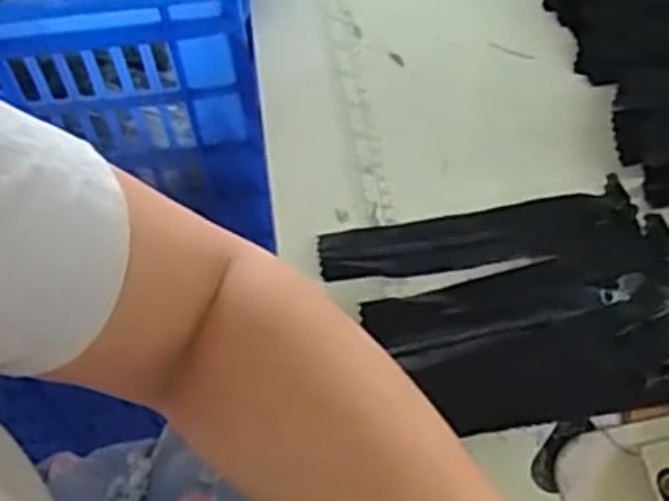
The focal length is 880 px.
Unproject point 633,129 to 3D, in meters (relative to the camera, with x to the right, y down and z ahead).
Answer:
(0.166, -0.067, 0.482)

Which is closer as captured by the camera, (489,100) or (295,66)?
(489,100)

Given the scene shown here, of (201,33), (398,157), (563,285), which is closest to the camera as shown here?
(563,285)

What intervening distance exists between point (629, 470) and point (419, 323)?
0.399 ft

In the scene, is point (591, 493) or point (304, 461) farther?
point (591, 493)

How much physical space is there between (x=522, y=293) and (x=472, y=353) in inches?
1.92

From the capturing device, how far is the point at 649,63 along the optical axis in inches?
20.37

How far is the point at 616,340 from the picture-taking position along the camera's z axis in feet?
1.33

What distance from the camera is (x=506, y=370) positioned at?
0.42 m

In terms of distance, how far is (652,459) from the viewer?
1.298 feet

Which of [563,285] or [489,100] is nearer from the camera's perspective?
[563,285]

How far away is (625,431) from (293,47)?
1.083 ft

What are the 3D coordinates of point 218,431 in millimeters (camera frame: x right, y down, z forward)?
(-43, 68, 330)

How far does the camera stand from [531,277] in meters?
0.46

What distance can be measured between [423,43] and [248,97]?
0.444ft

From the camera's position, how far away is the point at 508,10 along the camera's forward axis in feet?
1.92

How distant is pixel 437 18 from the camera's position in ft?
1.91

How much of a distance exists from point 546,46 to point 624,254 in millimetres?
169

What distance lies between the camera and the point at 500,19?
57.9cm

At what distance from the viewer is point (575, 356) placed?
41.3 centimetres

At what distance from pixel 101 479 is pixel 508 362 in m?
0.27

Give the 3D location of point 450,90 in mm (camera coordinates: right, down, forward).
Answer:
(72, -100, 545)

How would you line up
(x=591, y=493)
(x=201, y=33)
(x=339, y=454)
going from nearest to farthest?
(x=339, y=454) < (x=591, y=493) < (x=201, y=33)
